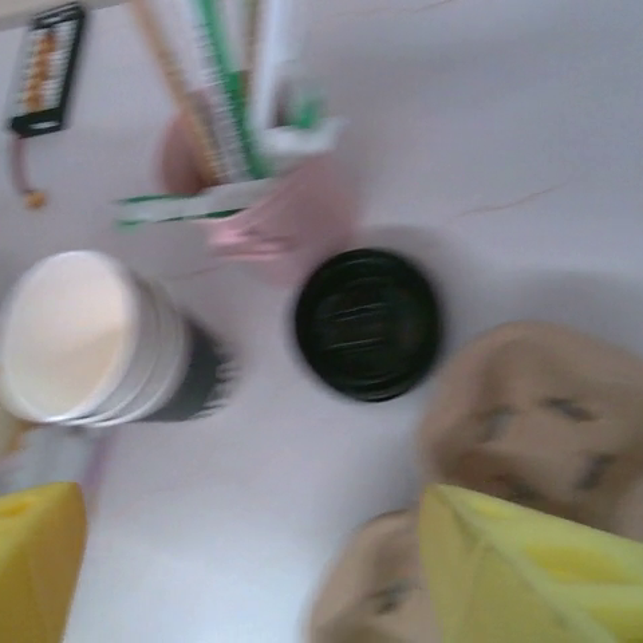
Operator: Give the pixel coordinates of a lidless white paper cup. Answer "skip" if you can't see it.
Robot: (89, 338)
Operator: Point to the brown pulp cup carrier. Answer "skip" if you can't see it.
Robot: (543, 415)
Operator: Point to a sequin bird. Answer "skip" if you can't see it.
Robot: skip
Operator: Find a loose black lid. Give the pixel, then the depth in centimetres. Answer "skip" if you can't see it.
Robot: (366, 322), 32cm
